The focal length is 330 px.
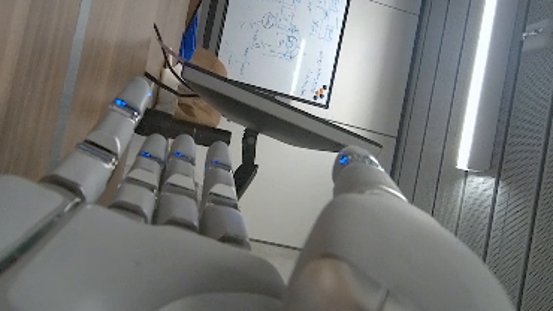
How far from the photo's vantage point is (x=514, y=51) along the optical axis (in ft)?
5.794

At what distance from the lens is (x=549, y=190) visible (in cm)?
149.0

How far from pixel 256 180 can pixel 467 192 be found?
1232mm

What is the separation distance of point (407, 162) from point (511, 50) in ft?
2.740

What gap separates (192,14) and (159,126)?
1118 millimetres

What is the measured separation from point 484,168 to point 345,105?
0.937m

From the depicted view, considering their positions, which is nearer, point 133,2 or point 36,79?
point 36,79

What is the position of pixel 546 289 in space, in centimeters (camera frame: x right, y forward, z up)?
(105.3, 143.2, -48.6)

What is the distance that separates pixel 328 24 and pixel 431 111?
84.1cm

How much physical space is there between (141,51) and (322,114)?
199.5cm

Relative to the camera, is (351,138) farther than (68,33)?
Yes

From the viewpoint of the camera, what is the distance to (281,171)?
234.4cm

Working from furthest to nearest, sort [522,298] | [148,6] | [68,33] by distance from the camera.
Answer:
[522,298] → [148,6] → [68,33]

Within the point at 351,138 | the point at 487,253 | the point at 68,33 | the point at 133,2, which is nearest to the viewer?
the point at 68,33

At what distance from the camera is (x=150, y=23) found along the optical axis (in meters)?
0.460

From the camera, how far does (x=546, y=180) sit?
4.968 ft

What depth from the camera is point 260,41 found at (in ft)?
6.707

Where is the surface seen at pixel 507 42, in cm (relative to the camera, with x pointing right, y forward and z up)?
(115.6, 178.5, 53.2)

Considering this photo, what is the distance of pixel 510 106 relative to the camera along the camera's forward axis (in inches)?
68.11

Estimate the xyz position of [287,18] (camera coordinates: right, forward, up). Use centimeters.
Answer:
(5.9, 207.9, 79.9)

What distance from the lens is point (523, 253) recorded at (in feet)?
5.026

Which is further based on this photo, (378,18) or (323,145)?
(378,18)

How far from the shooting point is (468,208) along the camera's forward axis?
6.008 ft
